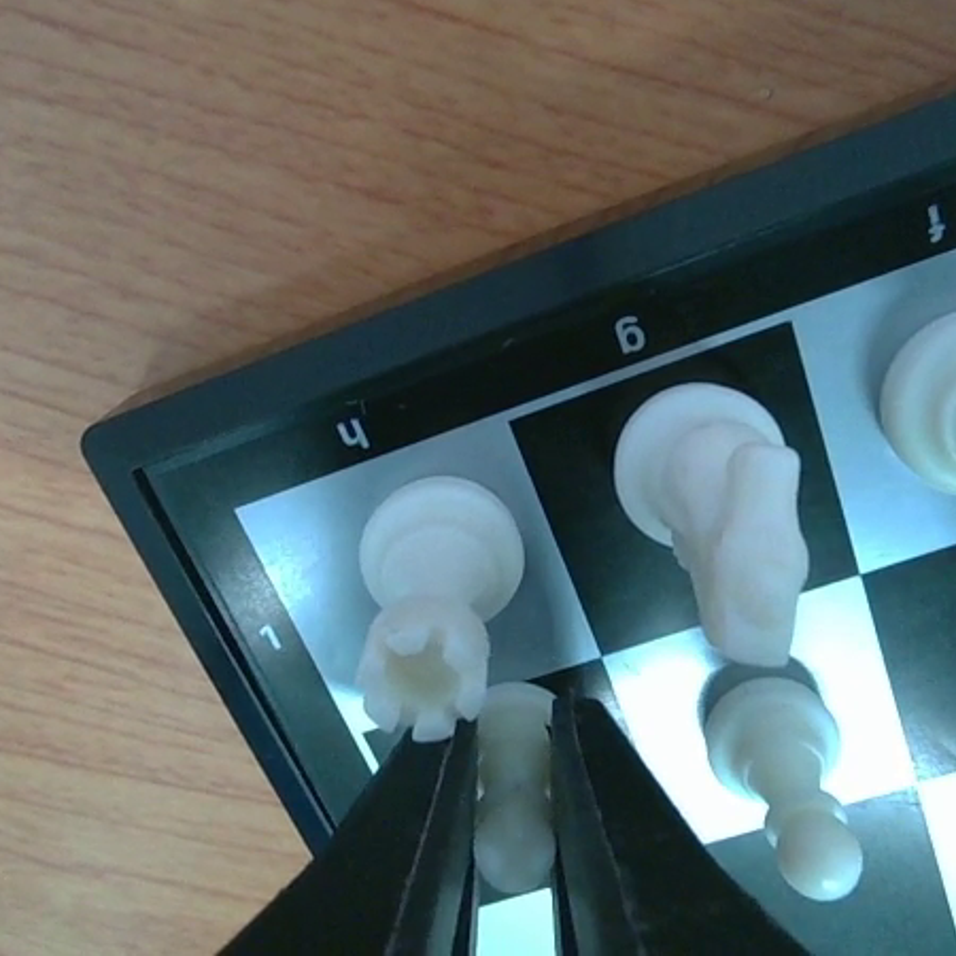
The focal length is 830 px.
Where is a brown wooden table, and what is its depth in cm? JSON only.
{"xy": [264, 107], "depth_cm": 9.6}
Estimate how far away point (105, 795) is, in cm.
12.7
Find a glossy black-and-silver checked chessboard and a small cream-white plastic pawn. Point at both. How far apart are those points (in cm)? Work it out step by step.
Glossy black-and-silver checked chessboard: at (540, 287), depth ≈ 8.6 cm
Small cream-white plastic pawn: at (515, 804), depth ≈ 9.2 cm
Gap across the image ≈ 5.6 cm
Depth gap = 9.2 - 8.6 = 0.6 cm
Straight-line distance = sqrt(gap across the image^2 + depth gap^2) = sqrt(5.6^2 + 0.6^2) = 5.6 cm
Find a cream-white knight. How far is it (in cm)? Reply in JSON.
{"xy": [727, 506], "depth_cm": 6.8}
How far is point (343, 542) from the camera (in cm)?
9.5
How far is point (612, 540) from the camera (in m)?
0.094
